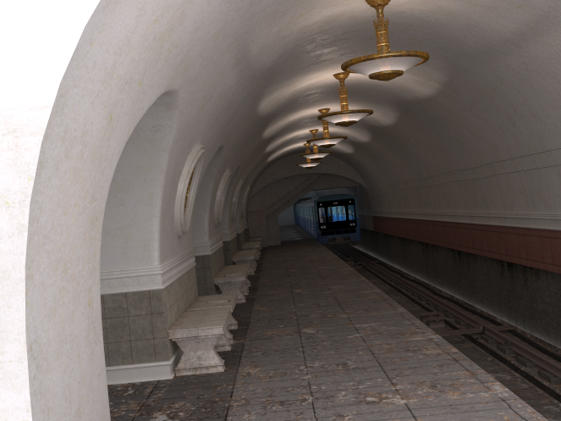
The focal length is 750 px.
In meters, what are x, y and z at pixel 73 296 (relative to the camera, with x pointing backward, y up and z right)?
(-4.65, -0.54, -1.29)

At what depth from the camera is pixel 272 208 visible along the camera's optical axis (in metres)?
34.3

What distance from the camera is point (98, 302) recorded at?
530 cm

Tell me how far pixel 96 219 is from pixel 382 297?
8529 millimetres

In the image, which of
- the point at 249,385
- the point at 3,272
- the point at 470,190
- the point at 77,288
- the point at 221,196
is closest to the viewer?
the point at 77,288

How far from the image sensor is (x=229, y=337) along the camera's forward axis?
9885mm

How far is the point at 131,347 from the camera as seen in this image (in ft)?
26.6

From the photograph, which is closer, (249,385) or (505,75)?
(249,385)

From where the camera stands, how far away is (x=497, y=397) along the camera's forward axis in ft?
20.3

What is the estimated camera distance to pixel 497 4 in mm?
8378

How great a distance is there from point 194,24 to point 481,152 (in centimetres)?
970

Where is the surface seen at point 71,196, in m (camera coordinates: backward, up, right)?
(-4.50, 0.08, -1.26)

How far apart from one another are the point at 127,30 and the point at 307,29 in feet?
16.6

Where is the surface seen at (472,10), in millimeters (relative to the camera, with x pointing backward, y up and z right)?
(-8817, 2345, 2255)

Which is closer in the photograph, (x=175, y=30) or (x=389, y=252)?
(x=175, y=30)

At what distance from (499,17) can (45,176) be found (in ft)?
21.2

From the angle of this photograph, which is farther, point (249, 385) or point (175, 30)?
point (249, 385)

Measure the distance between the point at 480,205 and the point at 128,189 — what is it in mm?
9665

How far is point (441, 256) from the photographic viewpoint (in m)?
20.5

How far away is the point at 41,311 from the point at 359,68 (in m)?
5.39

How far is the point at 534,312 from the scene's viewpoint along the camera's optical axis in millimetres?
13338

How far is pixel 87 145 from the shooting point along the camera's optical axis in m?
4.61

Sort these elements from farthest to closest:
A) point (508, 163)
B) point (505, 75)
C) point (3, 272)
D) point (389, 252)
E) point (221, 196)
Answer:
point (389, 252), point (221, 196), point (508, 163), point (505, 75), point (3, 272)
